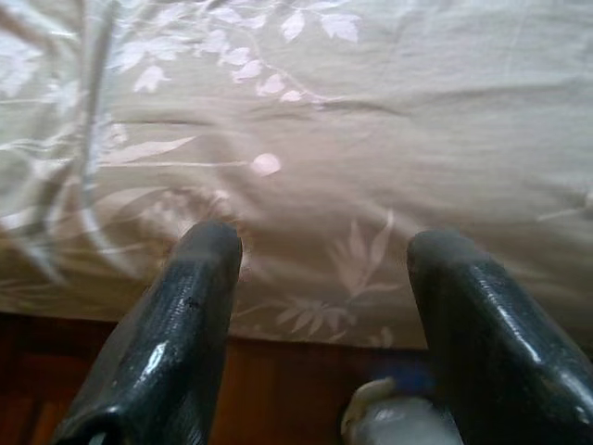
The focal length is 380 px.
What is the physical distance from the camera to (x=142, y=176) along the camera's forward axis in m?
0.291

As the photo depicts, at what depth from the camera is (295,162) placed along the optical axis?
0.909 ft

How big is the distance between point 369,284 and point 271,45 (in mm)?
218

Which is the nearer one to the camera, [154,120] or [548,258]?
[548,258]

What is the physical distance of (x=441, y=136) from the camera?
0.269 m

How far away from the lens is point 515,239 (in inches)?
9.69

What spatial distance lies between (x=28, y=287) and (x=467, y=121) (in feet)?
1.304

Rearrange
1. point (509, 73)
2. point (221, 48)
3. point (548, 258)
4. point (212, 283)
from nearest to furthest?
point (212, 283) < point (548, 258) < point (509, 73) < point (221, 48)

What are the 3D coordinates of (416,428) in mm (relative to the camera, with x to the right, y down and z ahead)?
(81, 138, 248)

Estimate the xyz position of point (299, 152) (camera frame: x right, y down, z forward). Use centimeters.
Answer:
(0.3, -5.2, 28.0)

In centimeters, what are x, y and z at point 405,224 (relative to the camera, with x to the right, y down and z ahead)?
(7.5, 0.2, 25.6)

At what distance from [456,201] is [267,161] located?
13.7 cm

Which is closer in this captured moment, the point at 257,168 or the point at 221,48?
the point at 257,168

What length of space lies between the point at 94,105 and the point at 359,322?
0.297 m

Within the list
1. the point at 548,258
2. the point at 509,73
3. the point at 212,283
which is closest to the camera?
the point at 212,283

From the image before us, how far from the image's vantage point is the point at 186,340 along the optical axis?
2.27 inches

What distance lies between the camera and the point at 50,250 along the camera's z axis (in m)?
0.296

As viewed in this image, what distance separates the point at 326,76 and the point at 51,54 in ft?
0.854

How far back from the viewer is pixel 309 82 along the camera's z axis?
0.303 metres

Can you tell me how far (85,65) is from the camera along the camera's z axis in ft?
1.114

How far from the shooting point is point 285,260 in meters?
0.275

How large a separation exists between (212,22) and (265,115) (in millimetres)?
121

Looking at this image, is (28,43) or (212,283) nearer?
(212,283)
